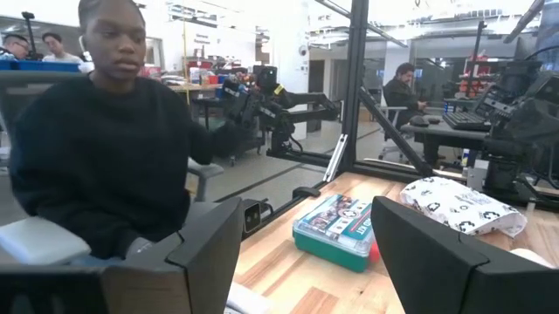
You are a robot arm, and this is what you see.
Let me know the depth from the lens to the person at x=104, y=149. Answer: 570mm.
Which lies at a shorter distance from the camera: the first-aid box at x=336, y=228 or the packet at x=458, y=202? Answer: The first-aid box.
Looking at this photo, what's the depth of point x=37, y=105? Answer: 528mm.
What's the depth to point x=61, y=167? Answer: 526mm.
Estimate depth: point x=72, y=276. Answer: 35mm.
